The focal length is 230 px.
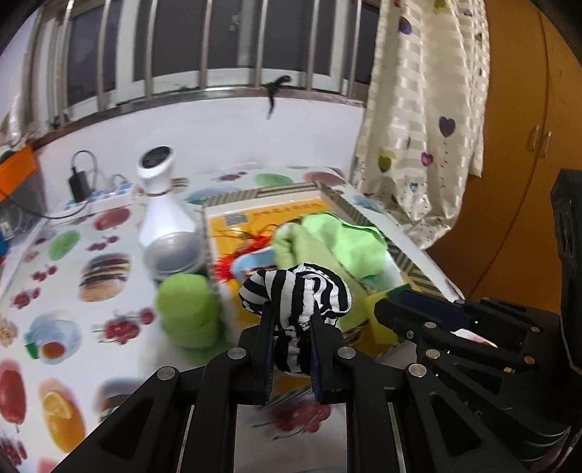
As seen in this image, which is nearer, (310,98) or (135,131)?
(135,131)

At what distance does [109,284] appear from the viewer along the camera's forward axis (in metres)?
0.23

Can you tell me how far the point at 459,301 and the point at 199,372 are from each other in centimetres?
15.9

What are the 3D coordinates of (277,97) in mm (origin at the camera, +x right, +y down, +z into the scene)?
(-34, -364, 526)

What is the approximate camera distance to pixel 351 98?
0.59 m

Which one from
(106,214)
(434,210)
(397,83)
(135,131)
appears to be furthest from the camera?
(434,210)

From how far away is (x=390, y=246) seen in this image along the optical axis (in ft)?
0.97

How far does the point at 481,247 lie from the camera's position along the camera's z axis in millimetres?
694

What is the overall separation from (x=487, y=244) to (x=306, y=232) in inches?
35.62

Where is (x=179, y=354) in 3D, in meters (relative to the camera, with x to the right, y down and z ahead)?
(-0.107, 0.113, 0.183)

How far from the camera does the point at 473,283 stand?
0.74 metres

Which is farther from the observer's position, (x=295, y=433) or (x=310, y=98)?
(x=310, y=98)

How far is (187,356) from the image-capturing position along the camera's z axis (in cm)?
18.3

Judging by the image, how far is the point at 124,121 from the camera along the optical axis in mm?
408

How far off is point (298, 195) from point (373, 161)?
0.37m

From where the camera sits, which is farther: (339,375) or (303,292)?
(303,292)

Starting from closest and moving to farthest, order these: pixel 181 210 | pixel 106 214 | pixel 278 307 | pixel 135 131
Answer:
pixel 278 307, pixel 181 210, pixel 106 214, pixel 135 131

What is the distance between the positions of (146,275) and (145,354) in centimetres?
11.6

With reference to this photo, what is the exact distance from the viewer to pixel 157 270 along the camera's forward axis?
0.20 meters

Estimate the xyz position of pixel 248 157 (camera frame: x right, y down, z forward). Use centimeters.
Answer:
(-11.4, -21.2, 59.1)

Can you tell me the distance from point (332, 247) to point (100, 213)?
1.577ft

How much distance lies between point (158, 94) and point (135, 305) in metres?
0.51

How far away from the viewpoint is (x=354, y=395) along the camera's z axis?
0.175 feet
